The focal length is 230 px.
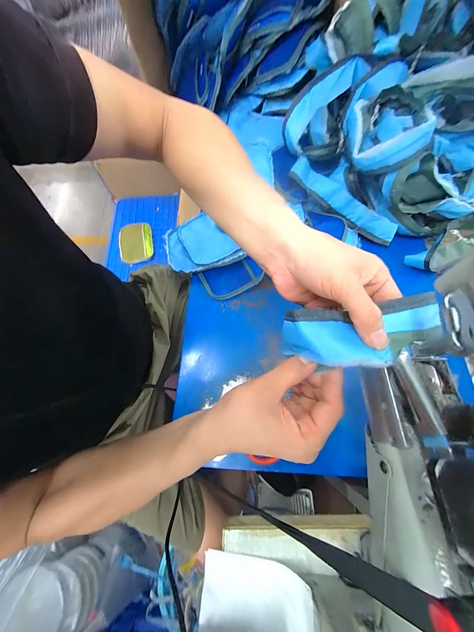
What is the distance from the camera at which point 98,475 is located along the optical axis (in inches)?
9.68

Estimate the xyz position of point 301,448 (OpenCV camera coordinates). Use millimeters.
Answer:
(53, 108, 191)

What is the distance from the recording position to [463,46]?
1.783ft

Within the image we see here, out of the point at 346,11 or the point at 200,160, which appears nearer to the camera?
the point at 200,160

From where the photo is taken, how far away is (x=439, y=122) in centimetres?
50.0

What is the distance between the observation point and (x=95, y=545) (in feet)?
2.544

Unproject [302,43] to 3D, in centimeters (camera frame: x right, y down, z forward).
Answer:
(14.7, -61.4, 52.8)

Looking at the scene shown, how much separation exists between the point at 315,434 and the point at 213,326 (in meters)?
0.361

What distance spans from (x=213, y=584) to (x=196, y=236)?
58.6 centimetres

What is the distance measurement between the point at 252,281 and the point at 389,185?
33.2 cm

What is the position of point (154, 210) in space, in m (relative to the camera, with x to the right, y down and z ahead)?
(-0.365, -0.466, 1.035)

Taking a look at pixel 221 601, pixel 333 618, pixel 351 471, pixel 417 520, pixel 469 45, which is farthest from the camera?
pixel 469 45

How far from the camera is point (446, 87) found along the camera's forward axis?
48.4cm

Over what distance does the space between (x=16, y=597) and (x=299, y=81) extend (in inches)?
59.28

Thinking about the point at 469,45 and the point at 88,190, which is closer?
the point at 469,45

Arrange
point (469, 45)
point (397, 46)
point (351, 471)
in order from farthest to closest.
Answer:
point (469, 45), point (397, 46), point (351, 471)

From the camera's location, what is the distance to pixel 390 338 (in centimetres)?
20.1

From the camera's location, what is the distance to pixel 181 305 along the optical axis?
1.846ft

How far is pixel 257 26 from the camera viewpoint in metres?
0.540

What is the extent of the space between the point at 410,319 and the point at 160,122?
32.9 centimetres

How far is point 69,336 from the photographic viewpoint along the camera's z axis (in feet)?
1.417

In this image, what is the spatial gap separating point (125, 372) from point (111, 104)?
0.408 meters
